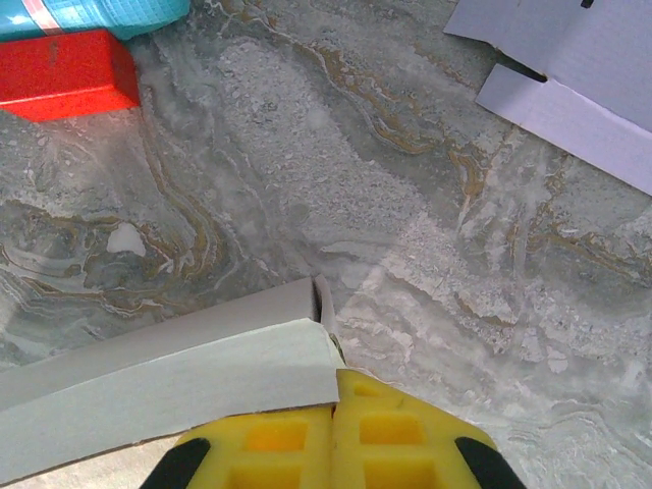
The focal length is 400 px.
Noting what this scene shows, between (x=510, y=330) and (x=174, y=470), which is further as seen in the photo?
(x=510, y=330)

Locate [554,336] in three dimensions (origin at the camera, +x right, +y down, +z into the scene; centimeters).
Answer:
(13.3, 5.4, 23.0)

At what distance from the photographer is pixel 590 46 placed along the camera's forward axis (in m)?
0.214

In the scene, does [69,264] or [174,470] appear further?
[69,264]

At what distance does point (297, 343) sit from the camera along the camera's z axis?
0.075 m

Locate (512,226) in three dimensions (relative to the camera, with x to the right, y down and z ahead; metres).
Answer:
(0.108, -0.011, 0.230)

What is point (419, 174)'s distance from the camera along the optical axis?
228 mm

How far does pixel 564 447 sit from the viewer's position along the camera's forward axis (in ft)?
0.757

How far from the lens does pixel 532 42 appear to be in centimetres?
21.5

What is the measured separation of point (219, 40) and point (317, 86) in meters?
0.061

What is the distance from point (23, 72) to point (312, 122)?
0.143m

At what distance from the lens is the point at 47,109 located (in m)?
0.204

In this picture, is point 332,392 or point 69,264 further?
point 69,264

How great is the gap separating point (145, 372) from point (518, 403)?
0.725 feet

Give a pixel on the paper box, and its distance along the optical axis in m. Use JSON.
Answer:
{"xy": [164, 391], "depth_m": 0.077}

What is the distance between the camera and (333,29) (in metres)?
0.226

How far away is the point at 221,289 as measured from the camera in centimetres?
22.3

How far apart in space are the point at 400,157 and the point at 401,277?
69mm
